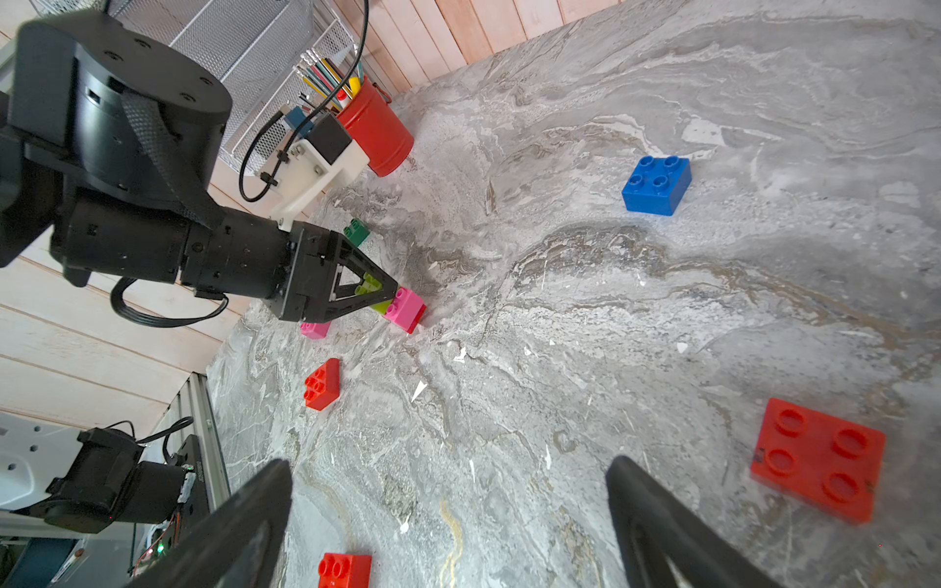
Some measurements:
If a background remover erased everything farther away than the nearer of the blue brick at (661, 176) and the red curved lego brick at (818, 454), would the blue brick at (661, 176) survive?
no
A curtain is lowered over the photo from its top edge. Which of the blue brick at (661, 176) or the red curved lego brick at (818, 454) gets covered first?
the blue brick
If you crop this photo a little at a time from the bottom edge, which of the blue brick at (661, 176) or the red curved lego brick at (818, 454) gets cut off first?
the red curved lego brick
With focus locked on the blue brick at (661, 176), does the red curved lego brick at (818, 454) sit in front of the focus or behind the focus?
in front of the focus
